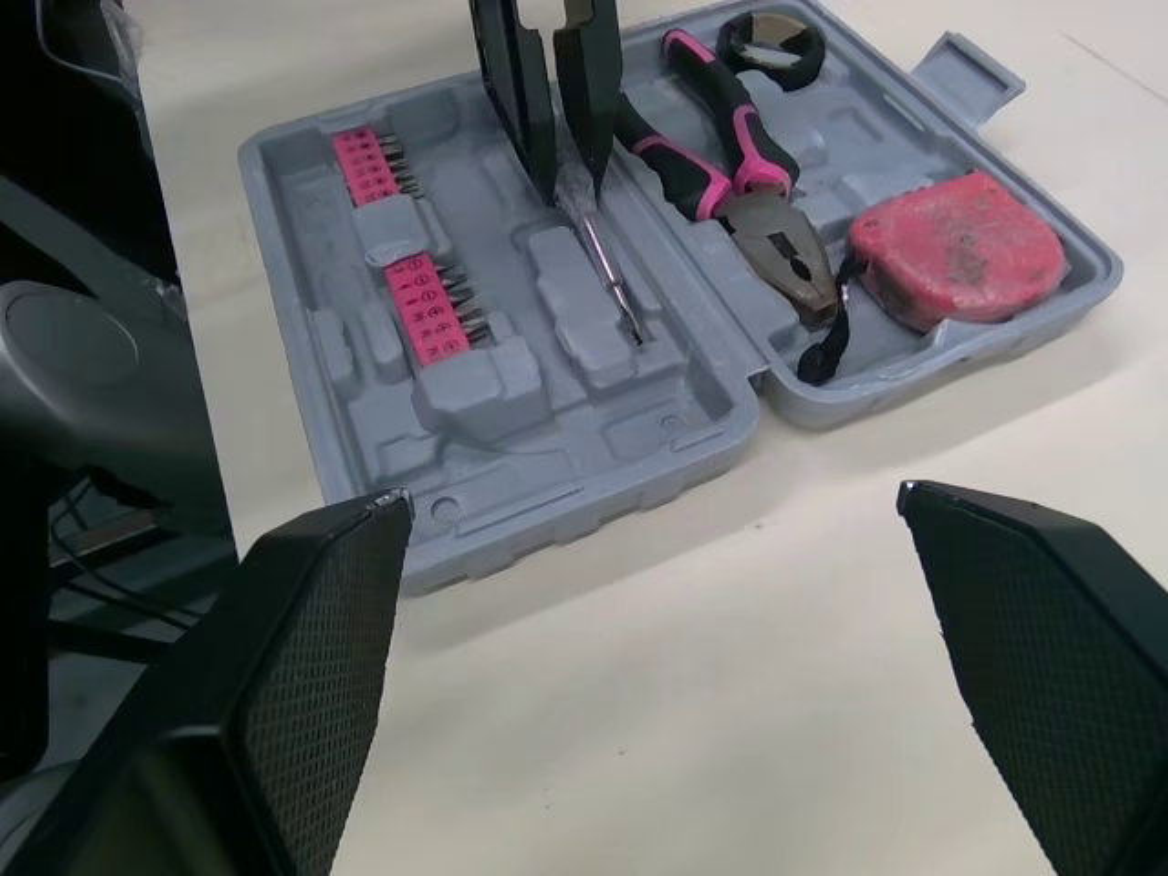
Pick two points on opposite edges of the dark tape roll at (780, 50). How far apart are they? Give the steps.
Actual span ≈ 4.6 cm
Endpoints: (722, 28), (821, 65)
Apparent span = sqrt((821 - 722)^2 + (65 - 28)^2) = 106 px
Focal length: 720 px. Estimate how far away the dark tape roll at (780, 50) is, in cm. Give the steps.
Depth = focal length * actual span / apparent span = 720 * 4.6 / 106 = 31.2 cm
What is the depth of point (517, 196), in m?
0.264
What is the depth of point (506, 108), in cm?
23.3
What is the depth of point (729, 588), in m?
0.188
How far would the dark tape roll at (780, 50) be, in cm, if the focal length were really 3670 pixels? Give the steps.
Depth = focal length * actual span / apparent span = 3670 * 4.6 / 106 = 159.3 cm
